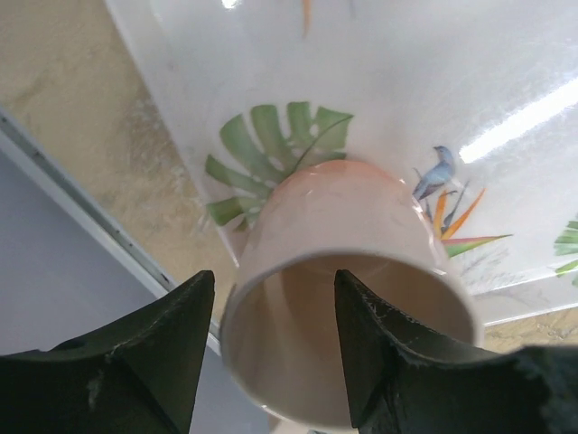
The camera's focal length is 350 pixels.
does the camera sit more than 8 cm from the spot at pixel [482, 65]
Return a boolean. true
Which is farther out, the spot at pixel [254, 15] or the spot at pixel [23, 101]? The more distant is the spot at pixel [23, 101].
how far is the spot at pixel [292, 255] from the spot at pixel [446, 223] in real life It's about 12.0 cm.
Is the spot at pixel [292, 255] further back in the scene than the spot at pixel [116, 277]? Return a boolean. false
